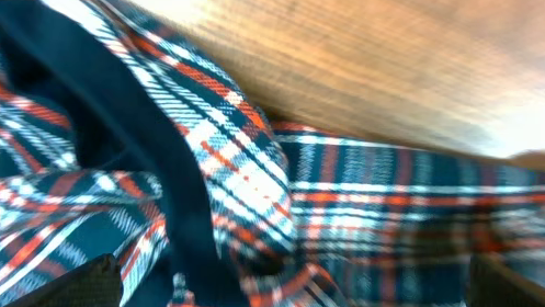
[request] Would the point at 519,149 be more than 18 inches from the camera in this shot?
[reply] no
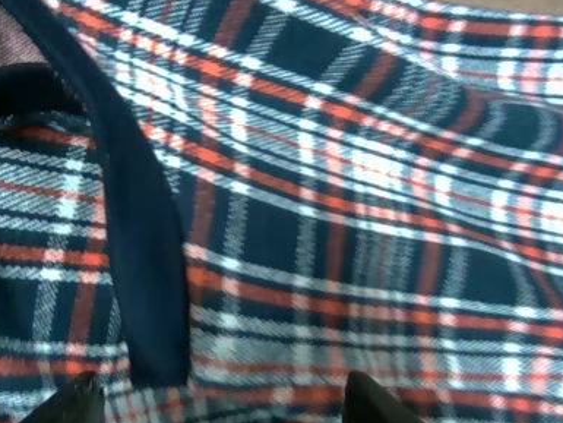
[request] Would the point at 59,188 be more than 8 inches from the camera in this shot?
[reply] no
